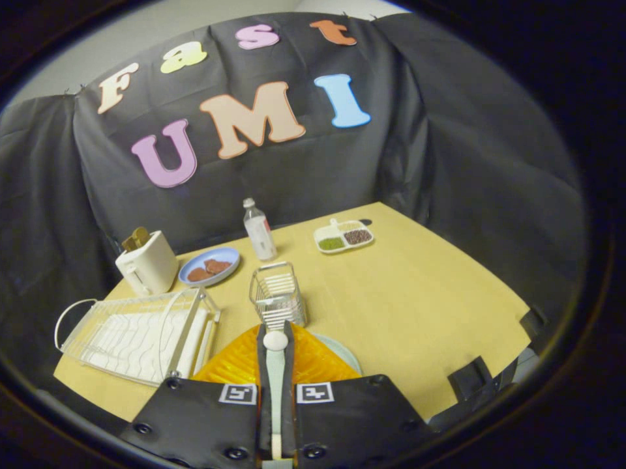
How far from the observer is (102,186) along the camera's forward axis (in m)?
0.639

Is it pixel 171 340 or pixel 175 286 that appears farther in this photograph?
pixel 175 286

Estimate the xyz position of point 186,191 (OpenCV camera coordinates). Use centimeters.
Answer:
(-52.5, -21.6, 77.1)

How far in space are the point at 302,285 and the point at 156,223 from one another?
0.790m

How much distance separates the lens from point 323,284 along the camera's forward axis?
18.10 inches

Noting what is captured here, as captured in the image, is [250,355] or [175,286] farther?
[175,286]

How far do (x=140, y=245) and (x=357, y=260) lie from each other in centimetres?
62.4

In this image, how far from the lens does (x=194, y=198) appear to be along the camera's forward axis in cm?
79.2

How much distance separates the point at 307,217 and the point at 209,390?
865 millimetres

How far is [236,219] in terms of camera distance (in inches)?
34.05

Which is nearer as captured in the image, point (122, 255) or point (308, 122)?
point (122, 255)

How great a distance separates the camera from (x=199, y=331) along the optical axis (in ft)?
1.077

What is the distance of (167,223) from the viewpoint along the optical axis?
0.807m

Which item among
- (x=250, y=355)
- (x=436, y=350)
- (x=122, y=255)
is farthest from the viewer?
(x=122, y=255)

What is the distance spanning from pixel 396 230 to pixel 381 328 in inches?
14.51

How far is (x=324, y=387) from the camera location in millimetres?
63

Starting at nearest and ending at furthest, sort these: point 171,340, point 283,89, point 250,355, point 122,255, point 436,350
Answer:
point 250,355, point 436,350, point 171,340, point 122,255, point 283,89

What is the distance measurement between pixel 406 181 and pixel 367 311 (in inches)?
29.17

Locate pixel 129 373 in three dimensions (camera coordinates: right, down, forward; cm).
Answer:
(-36.4, 33.8, 21.6)

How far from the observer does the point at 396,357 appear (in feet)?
0.859

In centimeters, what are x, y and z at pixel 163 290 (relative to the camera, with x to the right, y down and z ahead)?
(-43.3, 19.1, 49.8)

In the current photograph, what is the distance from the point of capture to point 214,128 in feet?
2.266

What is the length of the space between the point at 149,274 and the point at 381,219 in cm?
74.7
